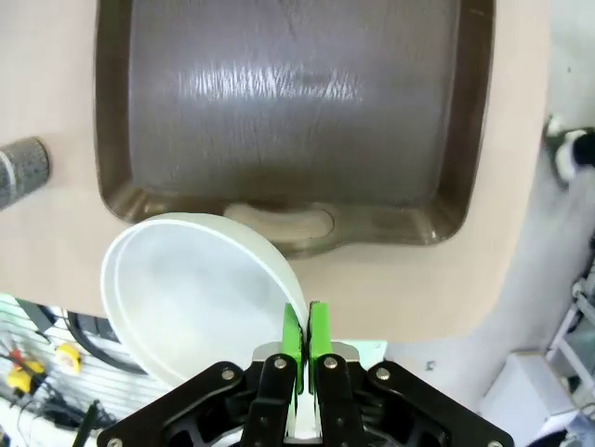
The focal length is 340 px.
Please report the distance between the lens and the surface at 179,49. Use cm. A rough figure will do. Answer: 21
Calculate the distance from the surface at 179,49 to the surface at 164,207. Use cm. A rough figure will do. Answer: 12
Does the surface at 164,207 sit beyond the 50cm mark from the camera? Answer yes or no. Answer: No
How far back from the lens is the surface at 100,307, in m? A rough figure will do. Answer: 0.32
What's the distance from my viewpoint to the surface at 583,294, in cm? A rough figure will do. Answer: 130
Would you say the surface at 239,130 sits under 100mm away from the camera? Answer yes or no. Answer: No
